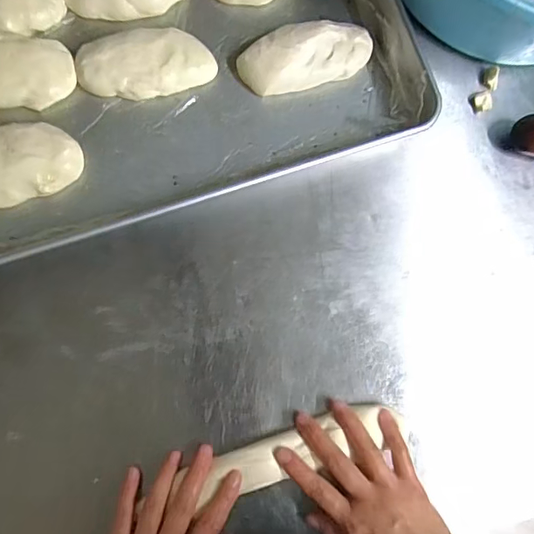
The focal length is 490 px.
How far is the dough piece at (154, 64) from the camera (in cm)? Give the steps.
Edge pixels: (77, 82), (214, 57)
True size: about 13.7 cm
Size in the image = sqrt((214 - 77)^2 + (82 - 57)^2) = 139 px
Depth = focal length * true size / size in the image = 490 * 13.7 / 139 = 48.3 cm
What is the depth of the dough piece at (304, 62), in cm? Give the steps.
Edge pixels: (237, 73), (372, 39)
True size: about 14.2 cm
Size in the image = sqrt((372 - 237)^2 + (73 - 39)^2) = 139 px
Depth = focal length * true size / size in the image = 490 * 14.2 / 139 = 50.1 cm
